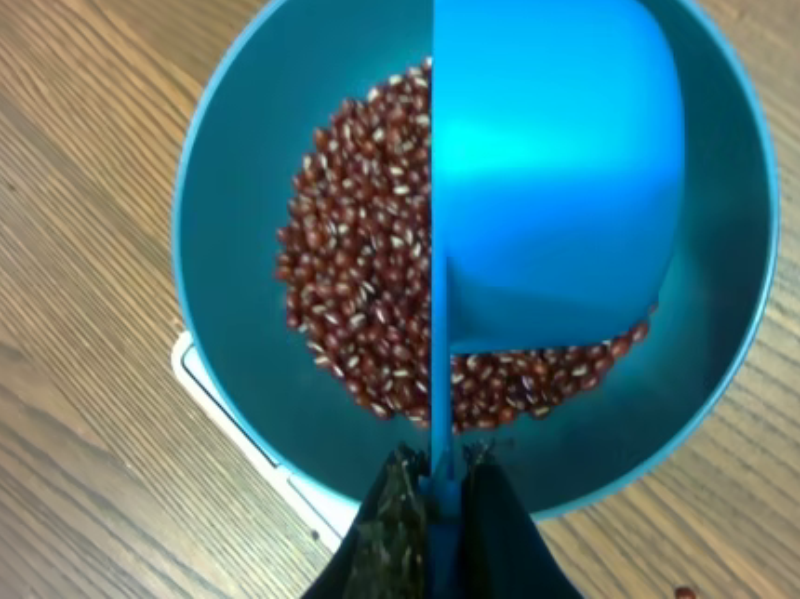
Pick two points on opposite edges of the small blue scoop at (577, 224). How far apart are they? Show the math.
Real span ~ 4.3 cm
Edge pixels: (432, 224), (676, 224)
Apparent span = 676 - 432 = 244 px
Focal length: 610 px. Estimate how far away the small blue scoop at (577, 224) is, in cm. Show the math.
Depth = focal length * real span / apparent span = 610 * 4.3 / 244 = 10.8 cm
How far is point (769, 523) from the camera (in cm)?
23.4
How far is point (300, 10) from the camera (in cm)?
18.3
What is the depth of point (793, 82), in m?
0.247
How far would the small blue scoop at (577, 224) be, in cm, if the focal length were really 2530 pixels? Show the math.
Depth = focal length * real span / apparent span = 2530 * 4.3 / 244 = 44.6 cm
